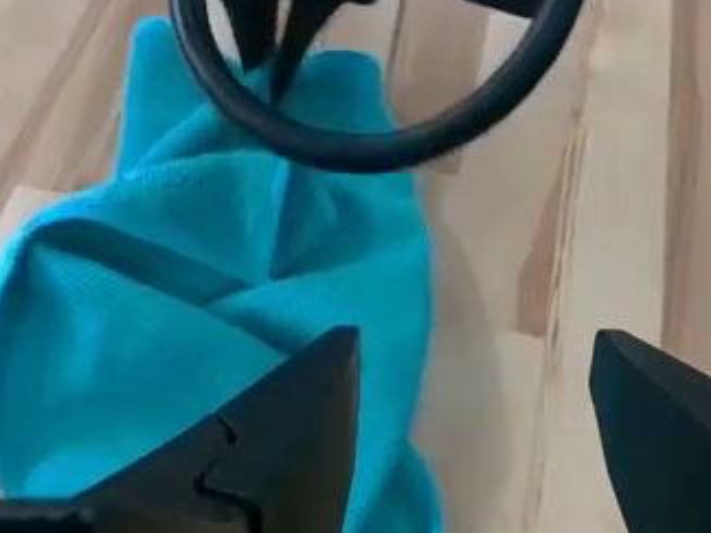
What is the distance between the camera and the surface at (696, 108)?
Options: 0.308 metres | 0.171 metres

0.308 metres

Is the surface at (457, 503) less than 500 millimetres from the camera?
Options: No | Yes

Yes

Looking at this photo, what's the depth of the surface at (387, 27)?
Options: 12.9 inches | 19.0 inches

12.9 inches

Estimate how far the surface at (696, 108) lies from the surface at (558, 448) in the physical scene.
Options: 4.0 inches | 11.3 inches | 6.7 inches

6.7 inches

